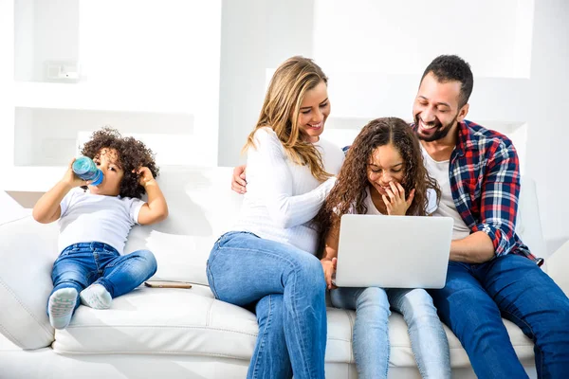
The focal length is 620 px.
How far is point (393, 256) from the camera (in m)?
1.78
